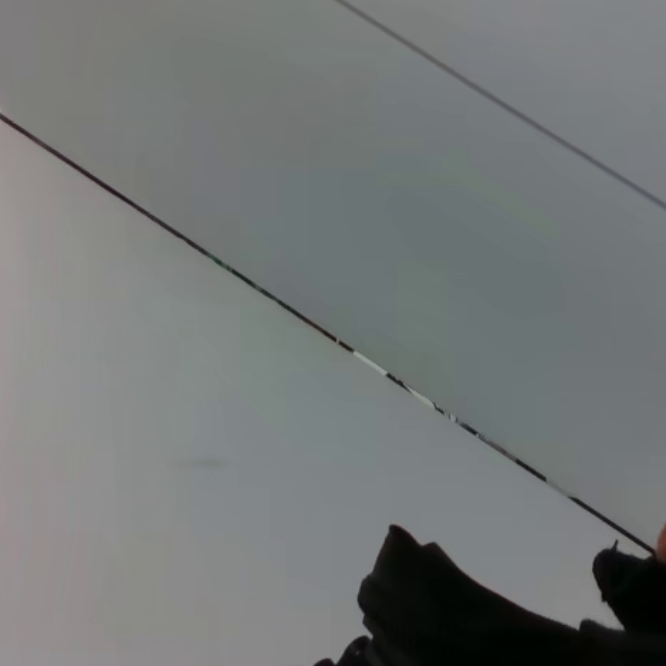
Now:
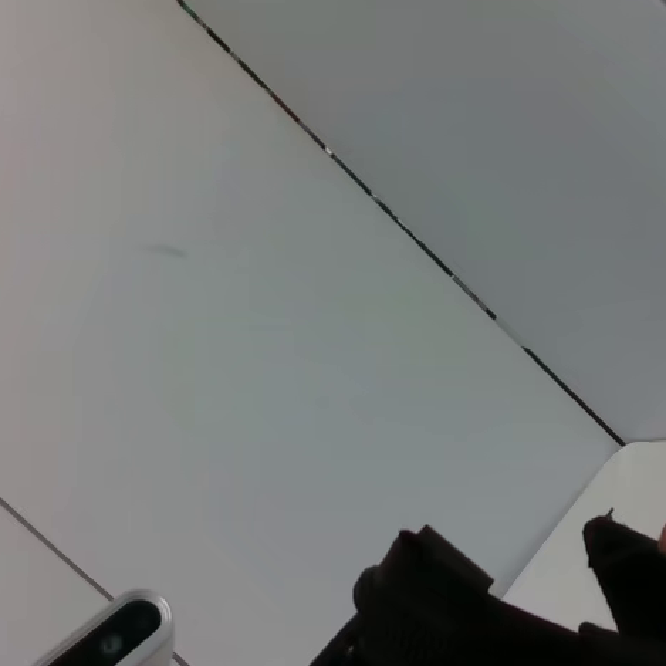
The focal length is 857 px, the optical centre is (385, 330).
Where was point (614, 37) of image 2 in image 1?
[555, 183]
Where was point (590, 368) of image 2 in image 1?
[627, 490]
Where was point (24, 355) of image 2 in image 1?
[84, 578]
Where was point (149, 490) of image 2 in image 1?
out of view
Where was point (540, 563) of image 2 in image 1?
out of view
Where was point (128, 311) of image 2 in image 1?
[176, 517]
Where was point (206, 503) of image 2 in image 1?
out of view
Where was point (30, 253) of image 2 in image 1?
[80, 479]
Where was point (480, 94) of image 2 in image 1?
[458, 254]
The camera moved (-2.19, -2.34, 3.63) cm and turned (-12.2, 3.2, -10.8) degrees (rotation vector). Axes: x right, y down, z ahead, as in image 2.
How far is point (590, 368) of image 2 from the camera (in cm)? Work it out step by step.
Match in image 1: (627, 490)
Lens distortion: small
Corrected for the turn = (627, 490) rotated by (12.2, -3.2, 10.8) degrees = (556, 342)
Shift in x = 556 - 590 = -34 px
Pixels from centre = 556 - 385 = 171 px
Depth = (focal length · move right - pixels from centre · move ahead) / shift = (857 · (-2.19) - 171 · 3.63) / (-34) = (-1876.83 - 620.73) / (-34) = -2497.56 / (-34) = 73.5 cm
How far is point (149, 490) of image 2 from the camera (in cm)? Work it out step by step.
Match in image 1: out of view, so can't triangulate
Depth ≈ 70.8 cm
